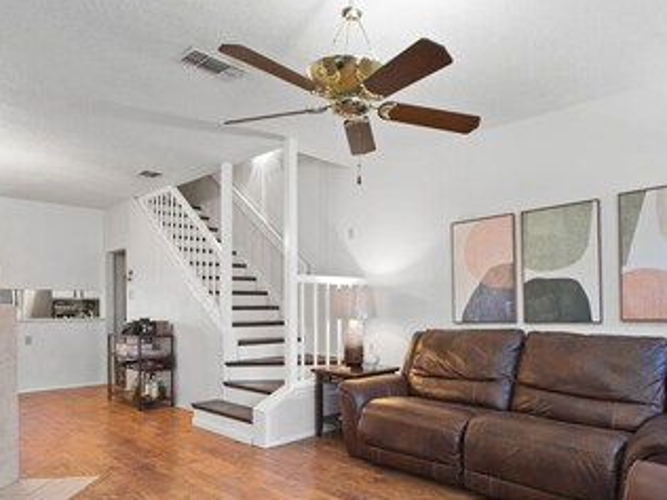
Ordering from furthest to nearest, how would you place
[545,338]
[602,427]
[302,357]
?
[302,357] > [545,338] > [602,427]

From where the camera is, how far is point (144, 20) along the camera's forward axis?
8.85 feet

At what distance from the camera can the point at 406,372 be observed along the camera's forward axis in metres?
3.78

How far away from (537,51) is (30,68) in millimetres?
3045

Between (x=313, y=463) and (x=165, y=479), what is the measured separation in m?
0.98

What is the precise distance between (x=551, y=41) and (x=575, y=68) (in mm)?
389

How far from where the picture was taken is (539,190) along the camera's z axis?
3.52 meters

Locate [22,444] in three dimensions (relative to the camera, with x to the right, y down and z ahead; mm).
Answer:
(-2575, 1689, 4352)

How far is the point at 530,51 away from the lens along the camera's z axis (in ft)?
8.93

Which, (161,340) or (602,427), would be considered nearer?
(602,427)

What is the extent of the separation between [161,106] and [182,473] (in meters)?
2.65

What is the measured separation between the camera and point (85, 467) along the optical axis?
3633mm

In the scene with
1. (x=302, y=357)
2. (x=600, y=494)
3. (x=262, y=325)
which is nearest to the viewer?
(x=600, y=494)

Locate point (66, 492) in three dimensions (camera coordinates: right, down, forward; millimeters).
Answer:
(-1622, 1541, 3127)

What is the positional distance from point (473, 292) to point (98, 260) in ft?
19.6

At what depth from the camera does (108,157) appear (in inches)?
204

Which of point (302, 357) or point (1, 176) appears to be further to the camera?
point (1, 176)

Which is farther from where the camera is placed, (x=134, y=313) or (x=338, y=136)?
(x=134, y=313)

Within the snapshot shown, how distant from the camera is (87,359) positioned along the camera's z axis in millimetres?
7422

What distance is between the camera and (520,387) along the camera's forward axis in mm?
3094

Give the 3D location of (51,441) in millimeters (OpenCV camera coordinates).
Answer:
(-2359, 1692, 4374)

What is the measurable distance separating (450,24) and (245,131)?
226 cm

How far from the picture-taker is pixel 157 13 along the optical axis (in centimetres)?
263
